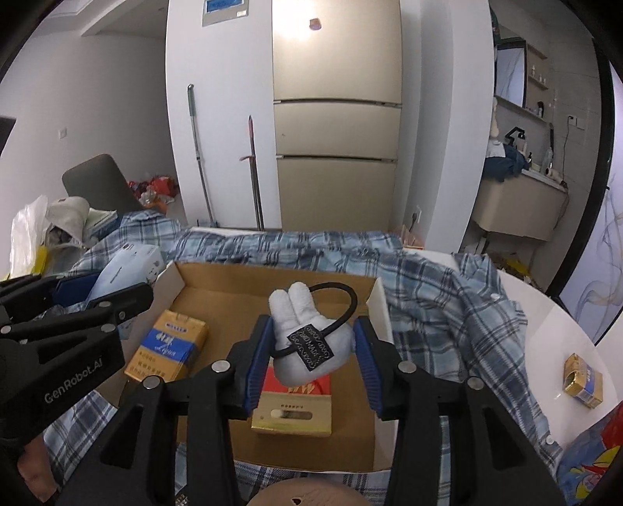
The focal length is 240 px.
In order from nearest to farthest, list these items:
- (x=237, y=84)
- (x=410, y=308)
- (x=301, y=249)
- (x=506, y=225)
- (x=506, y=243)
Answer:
(x=410, y=308), (x=301, y=249), (x=506, y=225), (x=237, y=84), (x=506, y=243)

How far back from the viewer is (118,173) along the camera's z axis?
749 millimetres

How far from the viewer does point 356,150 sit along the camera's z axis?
90.5 centimetres

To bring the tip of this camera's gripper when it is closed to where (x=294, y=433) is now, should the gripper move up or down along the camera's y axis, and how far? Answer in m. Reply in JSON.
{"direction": "down", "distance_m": 0.083}

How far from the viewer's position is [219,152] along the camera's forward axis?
143.9 cm

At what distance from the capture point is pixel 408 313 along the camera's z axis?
9.68 inches

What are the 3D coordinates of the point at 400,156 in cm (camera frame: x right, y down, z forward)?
(57.6, -66.0, 135.3)

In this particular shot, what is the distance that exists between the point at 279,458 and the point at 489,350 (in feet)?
0.645

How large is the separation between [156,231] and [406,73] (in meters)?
1.514

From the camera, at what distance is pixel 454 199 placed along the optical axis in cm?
104.1

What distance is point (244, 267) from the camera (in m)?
0.250

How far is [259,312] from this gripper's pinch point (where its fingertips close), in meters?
0.132

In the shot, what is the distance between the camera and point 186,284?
10.68 inches

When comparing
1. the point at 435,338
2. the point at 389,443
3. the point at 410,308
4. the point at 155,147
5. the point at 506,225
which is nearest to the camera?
the point at 389,443

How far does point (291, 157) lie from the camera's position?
3.141 feet

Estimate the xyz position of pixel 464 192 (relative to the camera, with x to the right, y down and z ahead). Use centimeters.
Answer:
(78.6, -34.4, 100.5)

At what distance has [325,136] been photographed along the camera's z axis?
34.87 inches

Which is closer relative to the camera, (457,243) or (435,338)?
(435,338)

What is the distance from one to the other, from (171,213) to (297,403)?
260.2 centimetres

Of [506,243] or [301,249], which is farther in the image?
[506,243]

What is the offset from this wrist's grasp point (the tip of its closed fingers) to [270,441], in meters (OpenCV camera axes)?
(-0.031, 0.100, 0.011)

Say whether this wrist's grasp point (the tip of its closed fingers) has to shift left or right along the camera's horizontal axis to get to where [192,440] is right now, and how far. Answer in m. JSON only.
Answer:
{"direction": "left", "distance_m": 0.030}

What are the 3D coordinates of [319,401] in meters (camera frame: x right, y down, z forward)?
(0.006, 0.102, 0.150)

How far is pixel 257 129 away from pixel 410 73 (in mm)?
1033

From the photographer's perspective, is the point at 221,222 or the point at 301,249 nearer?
the point at 301,249

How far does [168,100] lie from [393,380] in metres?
1.927

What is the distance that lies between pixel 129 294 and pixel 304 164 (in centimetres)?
96.0
